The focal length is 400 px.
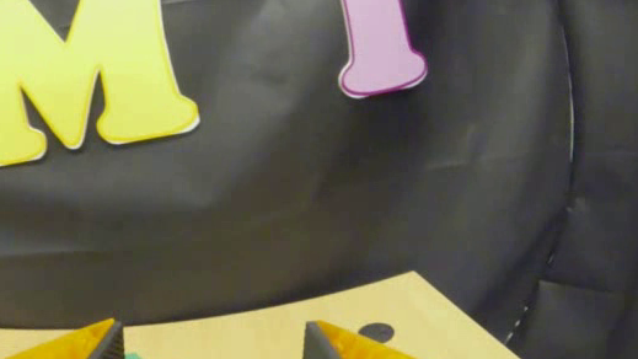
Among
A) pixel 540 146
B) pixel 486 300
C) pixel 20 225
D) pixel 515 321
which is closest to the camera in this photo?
pixel 20 225

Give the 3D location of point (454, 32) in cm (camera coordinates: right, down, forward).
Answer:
(25.0, -27.5, 61.6)

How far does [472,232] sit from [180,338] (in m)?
0.556

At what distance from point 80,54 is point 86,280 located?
1.350 feet

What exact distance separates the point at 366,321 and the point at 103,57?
604mm

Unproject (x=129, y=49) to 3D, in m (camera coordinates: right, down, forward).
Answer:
(-0.266, -0.215, 0.494)

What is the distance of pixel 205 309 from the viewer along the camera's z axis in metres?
0.616

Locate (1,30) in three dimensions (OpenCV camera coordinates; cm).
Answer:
(-47.3, -26.3, 41.8)

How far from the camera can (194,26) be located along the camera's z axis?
51.7cm

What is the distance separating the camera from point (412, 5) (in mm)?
583

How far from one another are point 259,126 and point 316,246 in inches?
9.46

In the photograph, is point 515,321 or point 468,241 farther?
point 515,321

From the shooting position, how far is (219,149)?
0.553 metres

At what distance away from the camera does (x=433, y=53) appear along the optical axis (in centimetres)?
61.2

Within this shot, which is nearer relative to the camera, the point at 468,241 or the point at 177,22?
the point at 177,22

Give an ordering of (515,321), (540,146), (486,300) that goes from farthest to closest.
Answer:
(515,321), (486,300), (540,146)

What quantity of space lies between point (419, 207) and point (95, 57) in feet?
1.942

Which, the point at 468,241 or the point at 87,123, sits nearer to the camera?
the point at 87,123

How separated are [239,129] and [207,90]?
8.0 centimetres

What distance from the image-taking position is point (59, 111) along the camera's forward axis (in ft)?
1.567

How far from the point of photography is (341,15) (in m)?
0.559

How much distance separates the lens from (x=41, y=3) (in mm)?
436

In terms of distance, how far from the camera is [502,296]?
2.580 ft
